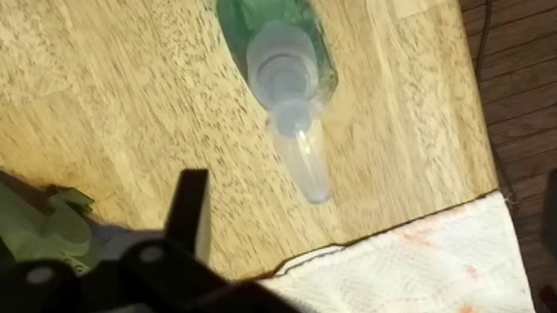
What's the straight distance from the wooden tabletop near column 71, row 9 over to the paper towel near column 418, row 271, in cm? 28.7 centimeters
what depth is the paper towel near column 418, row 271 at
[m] 0.442 meters
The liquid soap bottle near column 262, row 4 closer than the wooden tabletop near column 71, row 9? yep
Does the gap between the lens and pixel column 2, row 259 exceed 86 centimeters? nope
